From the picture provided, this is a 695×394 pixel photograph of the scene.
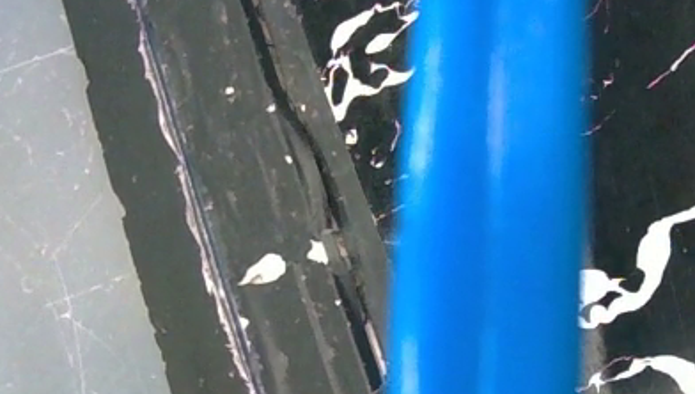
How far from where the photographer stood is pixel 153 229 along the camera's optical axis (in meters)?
0.424

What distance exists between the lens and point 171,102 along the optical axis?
0.421 m

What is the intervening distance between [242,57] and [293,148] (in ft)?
0.185

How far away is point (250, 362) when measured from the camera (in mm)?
377

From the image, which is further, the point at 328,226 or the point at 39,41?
the point at 39,41

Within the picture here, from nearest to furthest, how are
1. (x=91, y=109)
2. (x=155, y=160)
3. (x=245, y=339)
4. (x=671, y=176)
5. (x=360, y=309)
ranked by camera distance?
(x=671, y=176) < (x=360, y=309) < (x=245, y=339) < (x=155, y=160) < (x=91, y=109)

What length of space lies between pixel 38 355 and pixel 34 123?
0.137 metres

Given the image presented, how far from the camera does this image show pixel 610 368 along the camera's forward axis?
0.264 meters

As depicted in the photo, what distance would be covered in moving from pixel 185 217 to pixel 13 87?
0.175m

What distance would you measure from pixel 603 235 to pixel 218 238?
0.199 metres

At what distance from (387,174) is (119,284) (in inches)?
7.21

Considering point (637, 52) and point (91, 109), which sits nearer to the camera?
point (637, 52)

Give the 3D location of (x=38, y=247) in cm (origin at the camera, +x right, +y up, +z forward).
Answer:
(-17.8, -3.0, 48.8)

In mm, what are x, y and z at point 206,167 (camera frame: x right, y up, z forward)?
(-68, 14, 403)

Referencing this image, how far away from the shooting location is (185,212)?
410 millimetres

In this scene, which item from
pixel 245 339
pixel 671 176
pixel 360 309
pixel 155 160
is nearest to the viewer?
pixel 671 176

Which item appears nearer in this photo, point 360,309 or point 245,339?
point 360,309

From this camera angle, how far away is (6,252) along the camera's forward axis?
0.509 metres

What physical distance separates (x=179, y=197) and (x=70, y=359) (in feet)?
0.415

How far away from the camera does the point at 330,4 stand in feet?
1.170

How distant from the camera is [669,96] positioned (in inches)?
10.07

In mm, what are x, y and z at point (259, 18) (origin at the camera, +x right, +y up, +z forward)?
(-40, 85, 385)

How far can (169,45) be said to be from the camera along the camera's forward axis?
0.424 m
